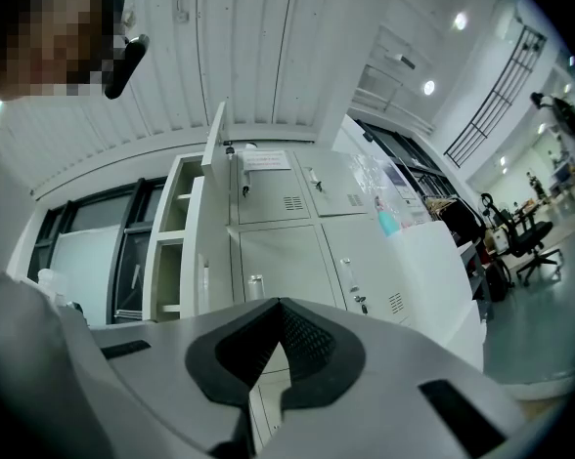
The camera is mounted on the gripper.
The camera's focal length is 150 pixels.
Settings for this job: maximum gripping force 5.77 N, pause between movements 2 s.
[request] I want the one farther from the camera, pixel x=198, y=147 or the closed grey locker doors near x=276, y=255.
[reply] Pixel x=198, y=147
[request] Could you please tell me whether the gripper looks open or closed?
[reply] The dark gripper fingers look slightly open, with a narrow gap visible between them.
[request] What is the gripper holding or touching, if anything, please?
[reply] Nothing that can be seen
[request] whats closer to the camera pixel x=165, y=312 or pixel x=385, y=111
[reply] Pixel x=165, y=312
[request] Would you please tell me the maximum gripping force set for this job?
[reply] The maximum gripping force is set to 5.77 N.
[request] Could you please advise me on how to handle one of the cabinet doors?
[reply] Please grip the door by its handle and pull it gently, keeping clear of the door as it swings.
